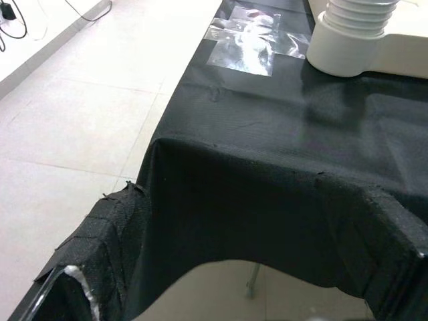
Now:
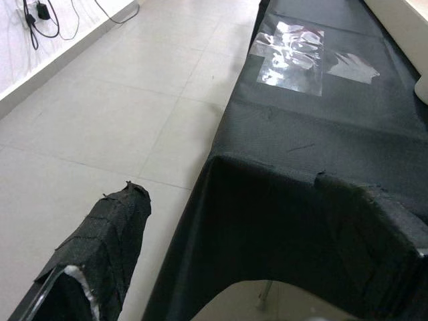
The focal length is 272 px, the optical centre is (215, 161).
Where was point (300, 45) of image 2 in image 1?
[254, 28]
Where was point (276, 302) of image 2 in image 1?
[262, 287]
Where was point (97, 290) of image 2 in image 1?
on the gripper
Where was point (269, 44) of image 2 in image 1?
[223, 28]
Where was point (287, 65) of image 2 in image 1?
[239, 48]
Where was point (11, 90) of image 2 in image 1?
out of view
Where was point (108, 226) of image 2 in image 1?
on the gripper
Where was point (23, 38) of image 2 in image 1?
out of view
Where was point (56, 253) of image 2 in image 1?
on the gripper
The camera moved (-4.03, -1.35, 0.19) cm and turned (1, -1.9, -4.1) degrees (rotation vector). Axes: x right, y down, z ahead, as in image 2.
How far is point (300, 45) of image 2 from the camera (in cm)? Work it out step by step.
Same point in image 1: (254, 28)
Lens distortion: small
Without the rotation = (254, 28) rotated by (-1, 1.9, 4.1) degrees = (272, 37)
Parallax in x = 272 − 300 = -28 px
Pixels from centre = 272 − 215 = 57 px
Depth = (focal length × move right − pixels from centre × move ahead) / parallax = (272 × (-4.03) − 57 × 0.19) / (-28) = (-1096.16 − 10.83) / (-28) = -1106.99 / (-28) = 39.5 cm
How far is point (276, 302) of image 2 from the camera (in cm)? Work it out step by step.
Same point in image 1: (262, 287)
Lens distortion: small
Without the rotation = (262, 287) rotated by (-1, 1.9, 4.1) degrees = (262, 297)
Parallax in x = 262 − 276 = -14 px
Pixels from centre = 262 − 215 = 47 px
Depth = (focal length × move right − pixels from centre × move ahead) / parallax = (272 × (-4.03) − 47 × 0.19) / (-14) = (-1096.16 − 8.93) / (-14) = -1105.09 / (-14) = 78.9 cm
